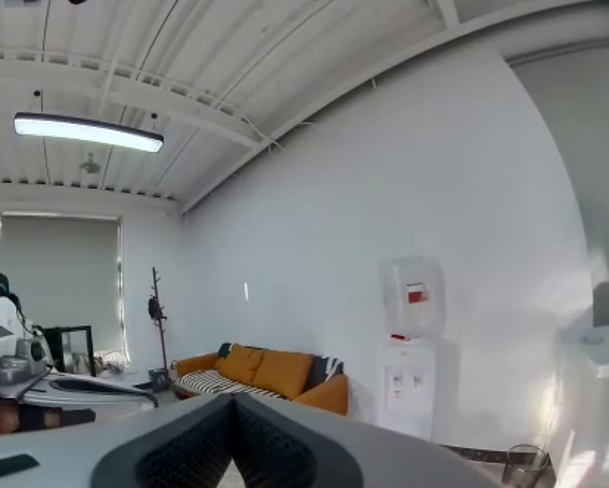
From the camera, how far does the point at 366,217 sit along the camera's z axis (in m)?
1.66

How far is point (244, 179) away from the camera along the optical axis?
8.230 ft

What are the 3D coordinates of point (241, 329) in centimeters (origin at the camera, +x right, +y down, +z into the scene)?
(-67.7, 94.3, 225.3)

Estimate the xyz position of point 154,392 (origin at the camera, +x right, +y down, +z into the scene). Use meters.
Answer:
(-1.821, 1.863, 1.944)

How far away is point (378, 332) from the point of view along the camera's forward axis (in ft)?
4.89

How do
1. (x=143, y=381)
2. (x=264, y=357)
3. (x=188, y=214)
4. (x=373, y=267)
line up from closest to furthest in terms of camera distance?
(x=373, y=267) < (x=264, y=357) < (x=143, y=381) < (x=188, y=214)

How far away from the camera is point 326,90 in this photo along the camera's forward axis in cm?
171.4

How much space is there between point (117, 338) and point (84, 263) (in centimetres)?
110.9

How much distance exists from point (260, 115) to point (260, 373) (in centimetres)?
237.3

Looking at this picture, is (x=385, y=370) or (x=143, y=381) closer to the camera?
(x=385, y=370)

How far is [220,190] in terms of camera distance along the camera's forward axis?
276.6 cm

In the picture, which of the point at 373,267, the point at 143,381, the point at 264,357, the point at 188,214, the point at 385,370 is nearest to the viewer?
the point at 385,370

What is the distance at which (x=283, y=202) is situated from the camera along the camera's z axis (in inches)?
83.62

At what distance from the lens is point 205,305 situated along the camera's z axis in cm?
269.6

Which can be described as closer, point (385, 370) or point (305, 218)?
point (385, 370)

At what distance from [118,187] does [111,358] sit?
2.32m

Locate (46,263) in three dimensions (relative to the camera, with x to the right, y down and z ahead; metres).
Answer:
(-3.021, 0.071, 1.525)

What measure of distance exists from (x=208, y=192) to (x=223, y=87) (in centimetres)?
147.4

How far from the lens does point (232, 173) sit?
98.70 inches

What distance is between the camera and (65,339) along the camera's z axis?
106.8 centimetres

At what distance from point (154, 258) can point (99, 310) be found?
3.445ft

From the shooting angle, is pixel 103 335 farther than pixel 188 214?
No

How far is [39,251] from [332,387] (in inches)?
138.19
